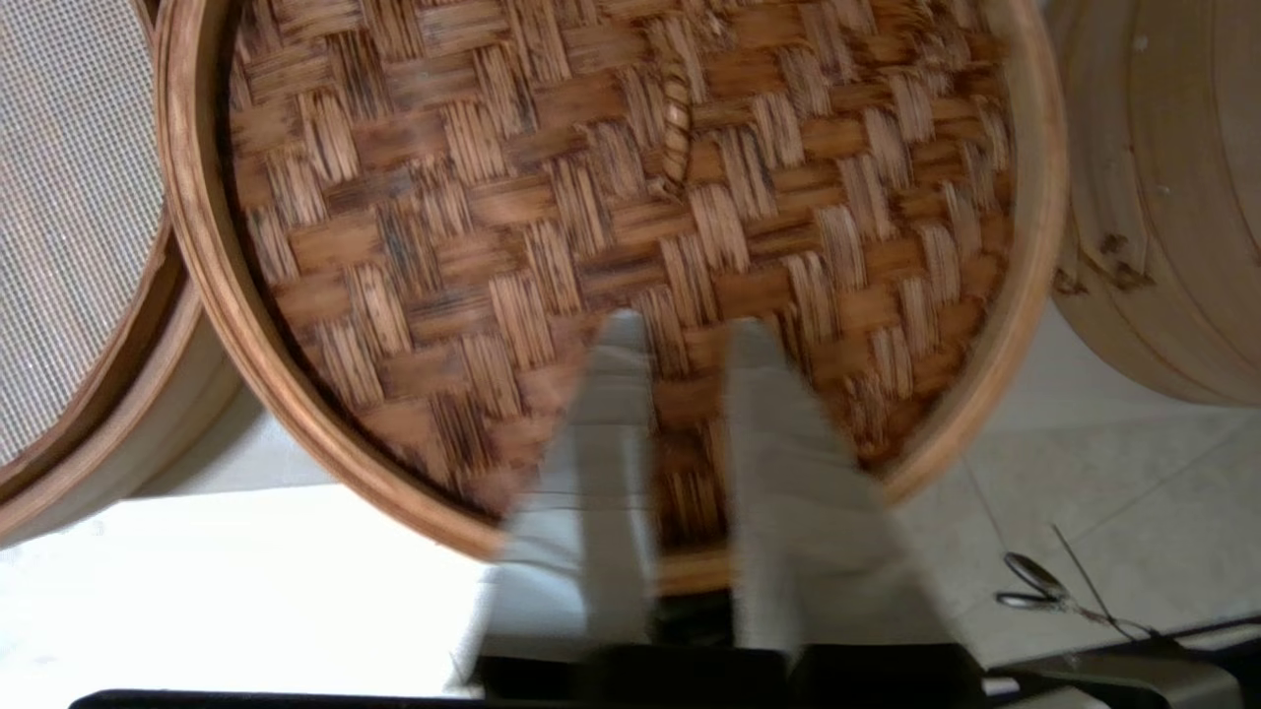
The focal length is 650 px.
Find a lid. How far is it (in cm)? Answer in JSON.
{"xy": [611, 198], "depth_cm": 18.9}
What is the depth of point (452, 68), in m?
0.18
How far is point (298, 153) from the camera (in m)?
0.18
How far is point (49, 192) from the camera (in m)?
0.22
